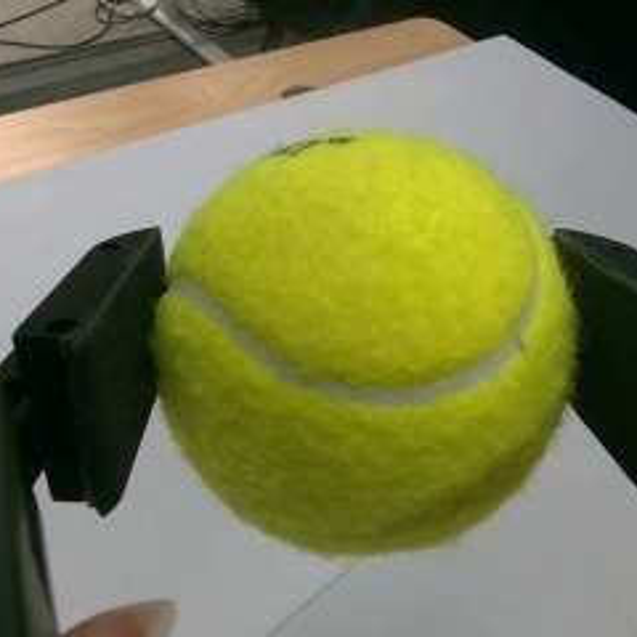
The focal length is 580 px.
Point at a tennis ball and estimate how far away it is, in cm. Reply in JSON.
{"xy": [364, 341], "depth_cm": 6.2}
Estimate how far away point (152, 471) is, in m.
0.249
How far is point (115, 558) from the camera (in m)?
0.224
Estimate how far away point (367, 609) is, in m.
0.226
